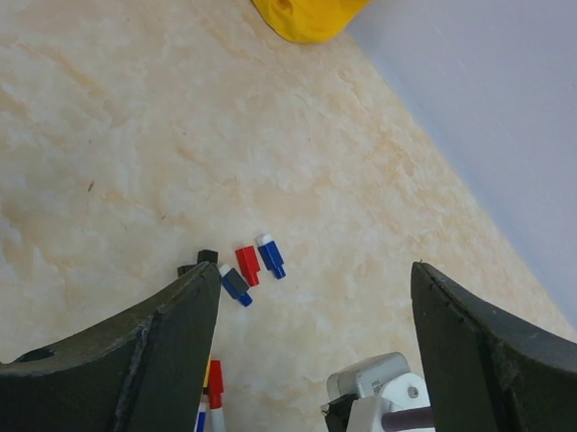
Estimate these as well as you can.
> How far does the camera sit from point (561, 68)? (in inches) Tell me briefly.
It's about 19.0 in away.
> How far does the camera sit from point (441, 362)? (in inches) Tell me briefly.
It's about 4.4 in away.
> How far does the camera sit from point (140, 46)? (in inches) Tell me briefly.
It's about 14.6 in away.
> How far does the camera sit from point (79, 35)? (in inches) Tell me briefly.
It's about 13.4 in away.
